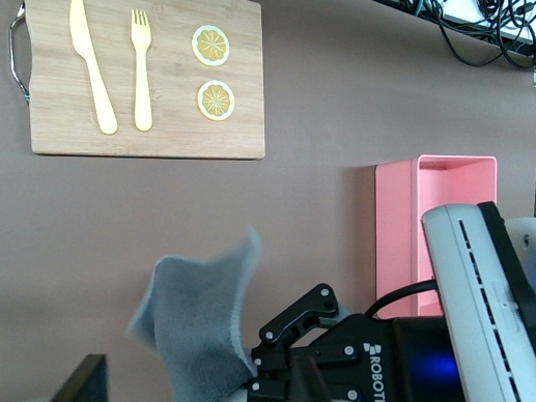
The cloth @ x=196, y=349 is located 2.1in from the end effector's fingertips.
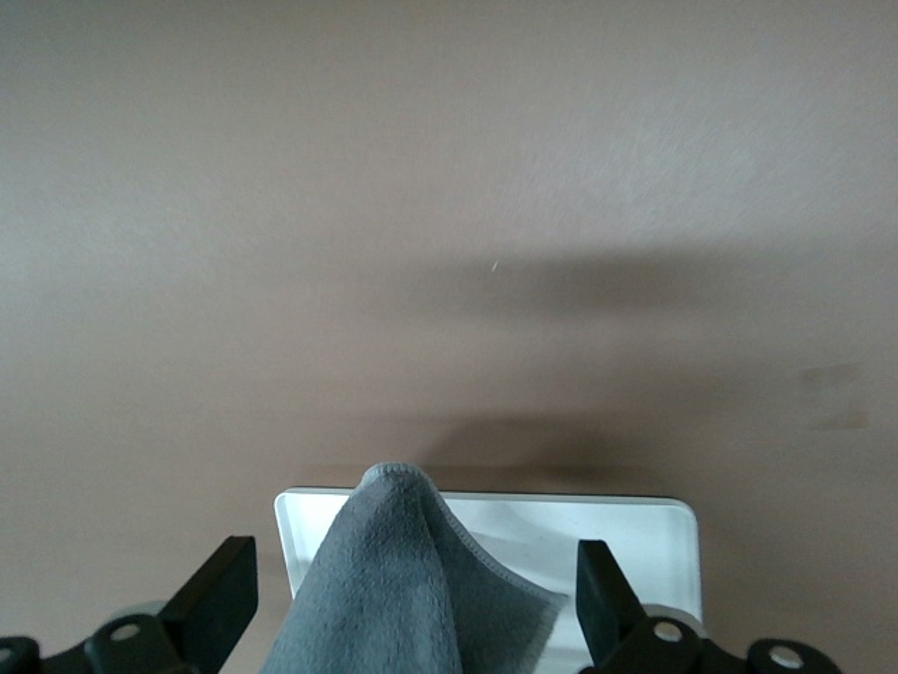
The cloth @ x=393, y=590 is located 1.8in from the end effector's fingertips.
